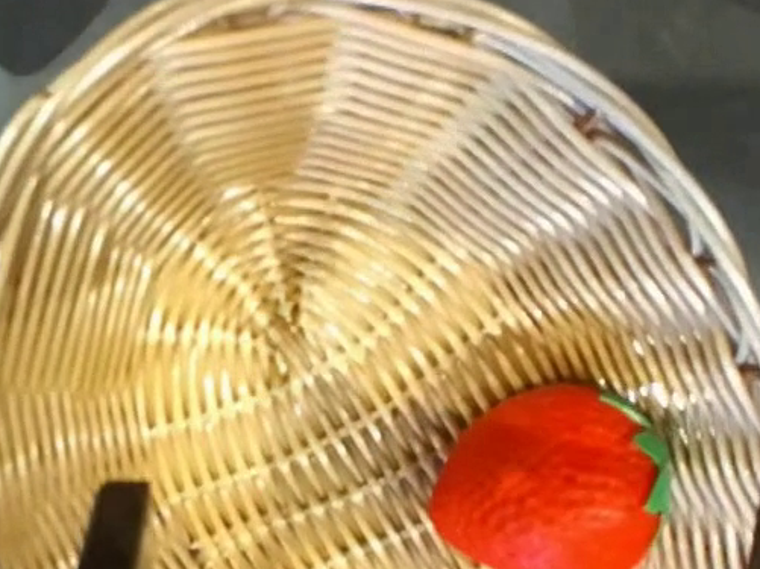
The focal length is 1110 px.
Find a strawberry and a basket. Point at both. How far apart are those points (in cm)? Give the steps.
Strawberry: at (551, 487), depth ≈ 22.9 cm
Basket: at (252, 231), depth ≈ 25.0 cm
Gap across the image ≈ 8.3 cm
Depth gap = 25.0 - 22.9 = 2.1 cm
Distance = sqrt(gap across the image^2 + depth gap^2) = sqrt(8.3^2 + 2.1^2) = 8.6 cm
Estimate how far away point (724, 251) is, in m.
0.202
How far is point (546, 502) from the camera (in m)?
0.229
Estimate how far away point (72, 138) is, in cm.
20.1
